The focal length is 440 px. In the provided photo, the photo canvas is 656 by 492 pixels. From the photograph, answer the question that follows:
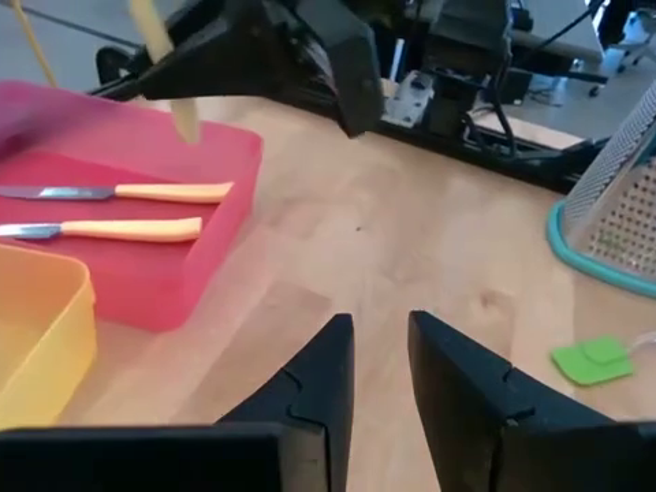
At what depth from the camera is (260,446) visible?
0.116ft

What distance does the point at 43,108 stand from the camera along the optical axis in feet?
1.387

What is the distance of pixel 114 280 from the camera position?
28.4 cm

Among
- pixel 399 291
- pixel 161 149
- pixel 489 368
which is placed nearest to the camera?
pixel 489 368

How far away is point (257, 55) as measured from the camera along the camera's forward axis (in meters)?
0.220

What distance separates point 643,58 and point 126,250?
15.215ft

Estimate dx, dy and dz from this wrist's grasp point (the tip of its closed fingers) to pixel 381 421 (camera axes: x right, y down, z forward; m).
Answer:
(0.022, 0.091, 0.168)

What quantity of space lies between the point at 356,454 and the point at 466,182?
343 millimetres

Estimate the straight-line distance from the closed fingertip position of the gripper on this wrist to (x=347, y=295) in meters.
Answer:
0.246

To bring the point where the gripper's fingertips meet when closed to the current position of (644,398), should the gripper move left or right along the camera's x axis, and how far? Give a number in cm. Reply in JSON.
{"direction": "right", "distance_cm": 21.8}

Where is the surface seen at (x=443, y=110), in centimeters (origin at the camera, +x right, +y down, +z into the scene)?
(13.9, -16.3, 53.0)

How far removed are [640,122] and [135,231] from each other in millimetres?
427

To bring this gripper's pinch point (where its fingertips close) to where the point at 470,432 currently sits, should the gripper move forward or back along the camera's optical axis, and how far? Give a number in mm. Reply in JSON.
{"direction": "back", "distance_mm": 41}

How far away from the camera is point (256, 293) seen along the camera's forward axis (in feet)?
1.135

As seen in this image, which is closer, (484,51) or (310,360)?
(310,360)

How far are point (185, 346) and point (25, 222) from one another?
191 millimetres

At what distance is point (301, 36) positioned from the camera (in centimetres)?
20.6

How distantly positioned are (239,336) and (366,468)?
0.122 meters

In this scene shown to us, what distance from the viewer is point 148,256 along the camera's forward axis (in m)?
0.360

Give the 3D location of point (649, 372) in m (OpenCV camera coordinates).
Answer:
(0.248, 0.097, 0.332)

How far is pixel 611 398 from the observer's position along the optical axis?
1.016 feet

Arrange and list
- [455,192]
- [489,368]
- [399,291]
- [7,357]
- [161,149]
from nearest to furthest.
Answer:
[489,368]
[7,357]
[399,291]
[161,149]
[455,192]

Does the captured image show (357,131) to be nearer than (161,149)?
Yes

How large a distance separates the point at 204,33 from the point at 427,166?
0.354 meters

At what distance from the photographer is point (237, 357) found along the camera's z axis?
30.1cm

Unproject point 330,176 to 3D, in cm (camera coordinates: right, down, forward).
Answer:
(0.2, -7.4, 47.9)

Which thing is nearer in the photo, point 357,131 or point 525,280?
point 357,131
